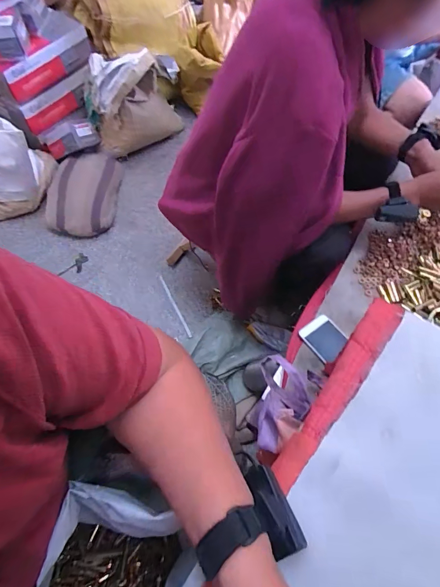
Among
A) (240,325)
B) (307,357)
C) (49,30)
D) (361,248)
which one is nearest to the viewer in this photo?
(307,357)

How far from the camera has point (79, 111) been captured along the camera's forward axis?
4.480 ft

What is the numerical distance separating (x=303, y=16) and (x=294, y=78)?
0.086 m

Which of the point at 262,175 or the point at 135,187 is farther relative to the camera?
the point at 135,187

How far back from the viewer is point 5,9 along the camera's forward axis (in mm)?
1083

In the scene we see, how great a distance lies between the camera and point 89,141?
4.581 ft

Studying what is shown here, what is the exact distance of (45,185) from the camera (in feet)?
4.394

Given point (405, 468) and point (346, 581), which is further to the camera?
point (405, 468)

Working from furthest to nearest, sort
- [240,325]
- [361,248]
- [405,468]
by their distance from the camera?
[240,325] → [361,248] → [405,468]

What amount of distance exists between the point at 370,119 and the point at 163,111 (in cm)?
101.7

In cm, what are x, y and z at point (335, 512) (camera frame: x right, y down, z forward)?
(10.7, 20.4, 30.9)

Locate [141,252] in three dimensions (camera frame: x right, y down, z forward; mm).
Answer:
(-302, -158, 1274)

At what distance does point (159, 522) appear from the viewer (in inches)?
14.30

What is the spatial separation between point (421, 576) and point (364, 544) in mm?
51

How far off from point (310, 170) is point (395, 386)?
378 millimetres

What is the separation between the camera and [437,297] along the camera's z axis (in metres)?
0.641

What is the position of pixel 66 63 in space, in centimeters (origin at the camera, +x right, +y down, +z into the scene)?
(-60.9, -91.2, 131.8)

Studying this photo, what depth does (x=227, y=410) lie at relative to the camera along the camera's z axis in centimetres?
42.0

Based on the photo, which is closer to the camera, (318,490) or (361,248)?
(318,490)

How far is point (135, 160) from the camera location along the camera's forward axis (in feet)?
4.899

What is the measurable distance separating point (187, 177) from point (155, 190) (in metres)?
0.619

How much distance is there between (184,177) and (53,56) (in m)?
0.948

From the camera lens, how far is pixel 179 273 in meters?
1.224
